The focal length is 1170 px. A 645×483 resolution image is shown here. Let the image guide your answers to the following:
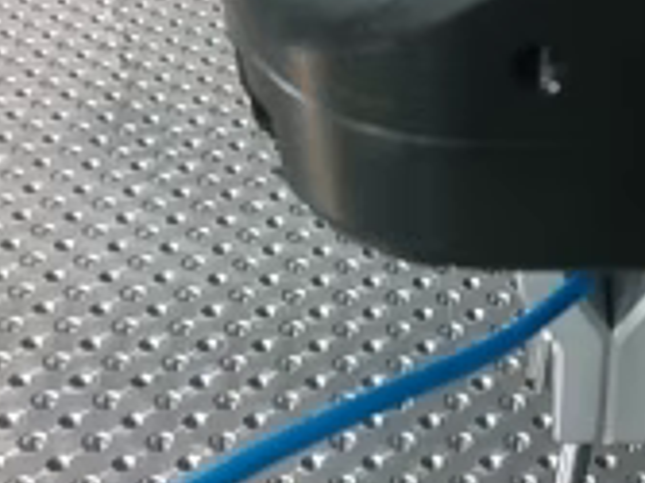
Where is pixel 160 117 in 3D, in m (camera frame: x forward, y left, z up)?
(0.573, 0.073, 0.056)

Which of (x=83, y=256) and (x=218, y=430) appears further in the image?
(x=83, y=256)

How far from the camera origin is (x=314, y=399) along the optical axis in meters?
0.414

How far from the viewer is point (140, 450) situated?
1.303 ft

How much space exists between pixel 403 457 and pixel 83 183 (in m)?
0.209

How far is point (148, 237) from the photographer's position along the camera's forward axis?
1.627 ft

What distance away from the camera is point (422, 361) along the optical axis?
42.9 centimetres

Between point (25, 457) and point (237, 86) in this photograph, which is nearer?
point (25, 457)

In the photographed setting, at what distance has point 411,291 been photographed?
1.525 ft

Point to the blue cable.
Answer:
[264, 457]

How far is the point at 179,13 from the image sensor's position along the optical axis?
2.185 feet

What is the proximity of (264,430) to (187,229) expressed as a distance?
12.4cm

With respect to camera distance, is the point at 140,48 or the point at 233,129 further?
the point at 140,48

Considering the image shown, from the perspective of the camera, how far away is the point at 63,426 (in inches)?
16.00

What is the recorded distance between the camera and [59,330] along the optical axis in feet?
1.478

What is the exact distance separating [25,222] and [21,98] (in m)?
0.104

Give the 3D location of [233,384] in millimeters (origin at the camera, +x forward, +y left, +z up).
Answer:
(423, 31, -51)

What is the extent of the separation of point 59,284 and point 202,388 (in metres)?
0.084
